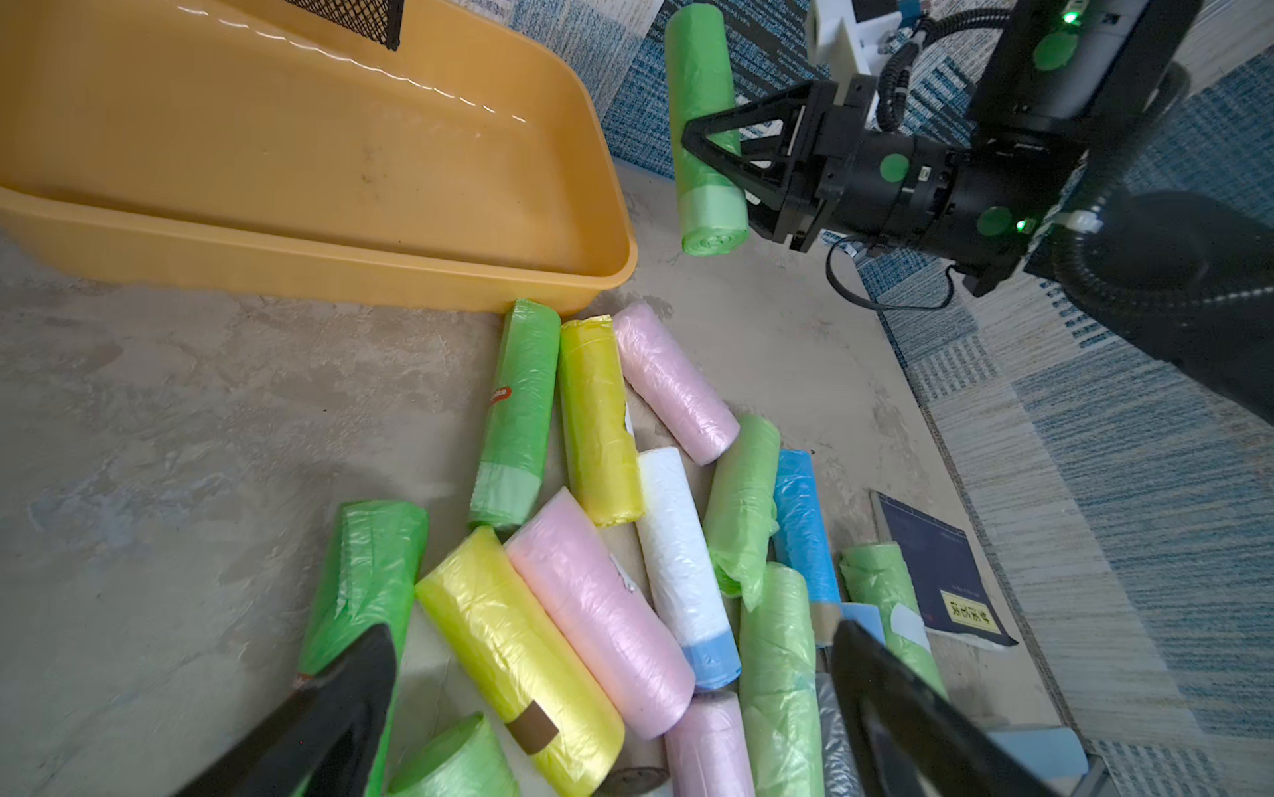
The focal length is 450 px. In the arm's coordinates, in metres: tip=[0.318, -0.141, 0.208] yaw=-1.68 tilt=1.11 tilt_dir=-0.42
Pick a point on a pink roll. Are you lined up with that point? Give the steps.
Pink roll: at (592, 606)
Where the gripper would land if lowered vertically: (428, 665)
Error right in the image ≈ 0.072 m
Error up in the image ≈ 0.026 m
Image right, in the arm's axes = (cos(yaw), sin(yaw)) = (cos(-1.68), sin(-1.68)) = (-0.109, -0.994)
Image up, in the arm's axes = (-sin(yaw), cos(yaw)) = (0.994, -0.109)
Move = error right · image right + error up · image up = 0.072 · (-0.109, -0.994) + 0.026 · (0.994, -0.109) = (0.018, -0.074) m
Goal = tip + move = (0.318, -0.141) + (0.018, -0.074) = (0.336, -0.215) m
Length of the move = √(0.018² + (-0.074)²) = 0.076 m
Lined up (within 0.02 m)? 0.076 ≥ 0.02, so no
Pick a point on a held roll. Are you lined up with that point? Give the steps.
Held roll: at (700, 103)
Where the gripper would land if lowered vertically: (428, 665)
Error right in the image ≈ 0.073 m
Error up in the image ≈ 0.293 m
Image right, in the arm's axes = (cos(yaw), sin(yaw)) = (cos(-1.68), sin(-1.68)) = (-0.109, -0.994)
Image up, in the arm's axes = (-sin(yaw), cos(yaw)) = (0.994, -0.109)
Move = error right · image right + error up · image up = 0.073 · (-0.109, -0.994) + 0.293 · (0.994, -0.109) = (0.283, -0.104) m
Goal = tip + move = (0.318, -0.141) + (0.283, -0.104) = (0.601, -0.245) m
Length of the move = √(0.283² + (-0.104)²) = 0.302 m
Lined up (within 0.02 m)? 0.302 ≥ 0.02, so no
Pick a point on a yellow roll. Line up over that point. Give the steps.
Yellow roll: at (511, 642)
Where the gripper would land if lowered vertically: (428, 665)
Error right in the image ≈ 0.028 m
Error up in the image ≈ 0.008 m
Image right, in the arm's axes = (cos(yaw), sin(yaw)) = (cos(-1.68), sin(-1.68)) = (-0.109, -0.994)
Image up, in the arm's axes = (-sin(yaw), cos(yaw)) = (0.994, -0.109)
Move = error right · image right + error up · image up = 0.028 · (-0.109, -0.994) + 0.008 · (0.994, -0.109) = (0.005, -0.029) m
Goal = tip + move = (0.318, -0.141) + (0.005, -0.029) = (0.323, -0.170) m
Length of the move = √(0.005² + (-0.029)²) = 0.029 m
Lined up before the move (within 0.02 m)? 0.029 ≥ 0.02, so no
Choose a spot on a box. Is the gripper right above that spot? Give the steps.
Box: at (310, 159)
Where the gripper would land if lowered vertically: (428, 665)
Error right in the image ≈ -0.141 m
Error up in the image ≈ 0.283 m
Image right, in the arm's axes = (cos(yaw), sin(yaw)) = (cos(-1.68), sin(-1.68)) = (-0.109, -0.994)
Image up, in the arm's axes = (-sin(yaw), cos(yaw)) = (0.994, -0.109)
Move = error right · image right + error up · image up = -0.141 · (-0.109, -0.994) + 0.283 · (0.994, -0.109) = (0.297, 0.109) m
Goal = tip + move = (0.318, -0.141) + (0.297, 0.109) = (0.615, -0.032) m
Length of the move = √(0.297² + 0.109²) = 0.316 m
Lined up (within 0.02 m)? 0.316 ≥ 0.02, so no
